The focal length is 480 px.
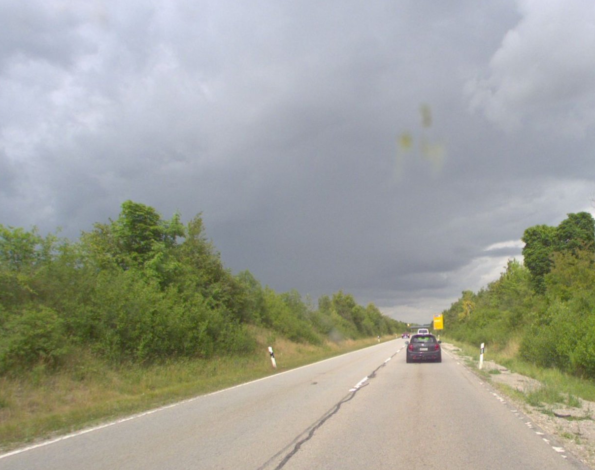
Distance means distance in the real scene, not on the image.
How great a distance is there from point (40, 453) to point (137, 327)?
36.5ft

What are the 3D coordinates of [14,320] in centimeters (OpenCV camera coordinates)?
(-717, 239, 1455)

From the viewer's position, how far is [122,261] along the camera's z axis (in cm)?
2521

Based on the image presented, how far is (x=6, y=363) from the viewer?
43.1 ft

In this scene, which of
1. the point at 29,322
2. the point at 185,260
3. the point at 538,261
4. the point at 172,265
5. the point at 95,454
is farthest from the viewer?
the point at 538,261

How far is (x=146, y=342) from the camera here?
18.4 meters

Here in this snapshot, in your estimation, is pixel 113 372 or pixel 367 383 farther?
pixel 113 372

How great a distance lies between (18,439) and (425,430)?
629 centimetres

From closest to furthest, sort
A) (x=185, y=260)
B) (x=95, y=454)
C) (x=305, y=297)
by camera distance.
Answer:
(x=95, y=454)
(x=185, y=260)
(x=305, y=297)

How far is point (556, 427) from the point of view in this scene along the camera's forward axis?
6264 millimetres

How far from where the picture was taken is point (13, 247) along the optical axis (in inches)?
818

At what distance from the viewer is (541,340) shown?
16657 mm

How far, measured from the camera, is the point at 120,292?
18.2 metres

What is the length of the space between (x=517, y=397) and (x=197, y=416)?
660 centimetres

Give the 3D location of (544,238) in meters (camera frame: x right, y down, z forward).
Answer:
(20.09, -0.03, 36.26)

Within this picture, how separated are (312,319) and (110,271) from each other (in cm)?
3513

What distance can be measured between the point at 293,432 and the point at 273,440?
0.52 meters

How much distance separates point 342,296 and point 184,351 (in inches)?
2196

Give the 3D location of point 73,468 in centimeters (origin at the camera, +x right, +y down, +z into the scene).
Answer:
(-252, 269, 589)

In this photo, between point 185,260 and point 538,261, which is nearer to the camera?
point 185,260

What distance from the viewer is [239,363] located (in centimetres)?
2439

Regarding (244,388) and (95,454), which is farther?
(244,388)

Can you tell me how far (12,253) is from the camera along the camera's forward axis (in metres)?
20.5
